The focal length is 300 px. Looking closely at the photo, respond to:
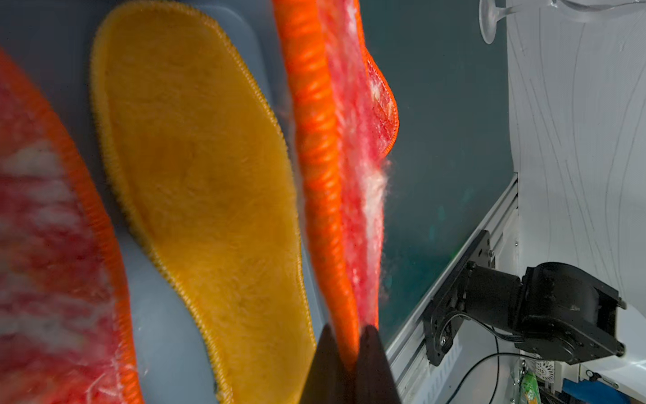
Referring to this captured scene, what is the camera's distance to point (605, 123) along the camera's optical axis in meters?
0.444

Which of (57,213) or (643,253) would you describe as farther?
(643,253)

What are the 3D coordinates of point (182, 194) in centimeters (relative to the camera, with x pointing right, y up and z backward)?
(-5.7, 0.4, -13.3)

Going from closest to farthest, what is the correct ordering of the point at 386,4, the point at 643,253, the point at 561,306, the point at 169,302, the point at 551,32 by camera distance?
1. the point at 169,302
2. the point at 386,4
3. the point at 561,306
4. the point at 551,32
5. the point at 643,253

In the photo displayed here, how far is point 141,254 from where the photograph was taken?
0.131 metres

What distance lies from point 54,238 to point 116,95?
0.049 metres

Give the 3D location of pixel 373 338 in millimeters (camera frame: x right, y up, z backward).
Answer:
(15, -36, -88)

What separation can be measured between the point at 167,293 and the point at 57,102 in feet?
0.259

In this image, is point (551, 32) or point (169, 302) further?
point (551, 32)

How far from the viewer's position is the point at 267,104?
0.156 meters

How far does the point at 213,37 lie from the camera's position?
134 millimetres

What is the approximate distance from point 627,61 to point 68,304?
65.4 centimetres

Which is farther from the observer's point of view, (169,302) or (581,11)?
(581,11)

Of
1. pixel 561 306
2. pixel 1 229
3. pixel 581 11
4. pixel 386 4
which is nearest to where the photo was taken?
pixel 1 229

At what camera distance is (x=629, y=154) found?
0.440 meters

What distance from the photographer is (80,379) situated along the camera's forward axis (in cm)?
10.7

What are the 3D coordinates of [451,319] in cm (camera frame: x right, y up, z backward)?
(15.3, -12.8, -35.7)

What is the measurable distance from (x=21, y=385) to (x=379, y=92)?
22.0 centimetres

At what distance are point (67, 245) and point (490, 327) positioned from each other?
1.395ft

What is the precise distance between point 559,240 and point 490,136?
299 millimetres

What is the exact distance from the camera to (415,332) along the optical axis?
324 millimetres

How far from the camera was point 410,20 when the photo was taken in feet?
0.842

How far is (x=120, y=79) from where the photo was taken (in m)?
0.115
